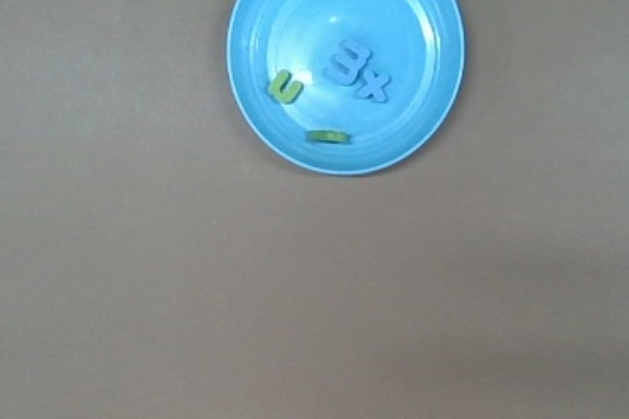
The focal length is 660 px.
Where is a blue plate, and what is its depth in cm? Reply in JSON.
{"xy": [346, 29], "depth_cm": 56.0}
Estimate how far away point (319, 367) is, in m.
0.632
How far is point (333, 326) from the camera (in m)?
0.623
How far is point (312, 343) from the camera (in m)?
0.627
